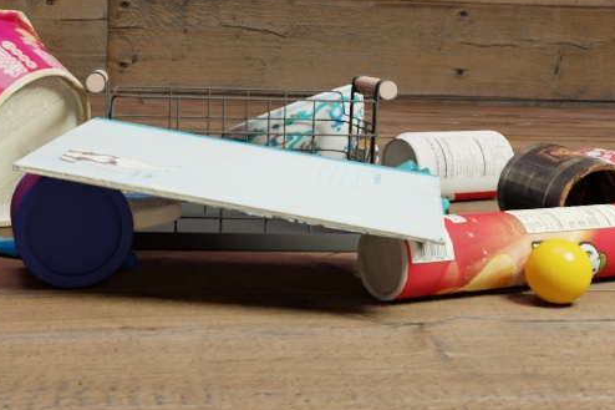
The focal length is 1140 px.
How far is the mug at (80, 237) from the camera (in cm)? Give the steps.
Edges: (11, 228), (136, 228)
Actual size ≈ 8.2 cm
Apparent size = 136 - 11 = 125 px
Distance = focal length · actual size / apparent size = 1140 · 8.2 / 125 = 74.8 cm
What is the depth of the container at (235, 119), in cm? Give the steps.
Edges: (88, 83), (396, 93)
Actual size ≈ 25.0 cm
Apparent size = √((396 - 88)² + (93 - 83)²) = 308 px
Distance = focal length · actual size / apparent size = 1140 · 25.0 / 308 = 92.5 cm
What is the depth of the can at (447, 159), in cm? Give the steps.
Edges: (380, 157), (514, 154)
Actual size ≈ 13.6 cm
Apparent size = √((514 - 380)² + (157 - 154)²) = 134 px
Distance = focal length · actual size / apparent size = 1140 · 13.6 / 134 = 115.7 cm
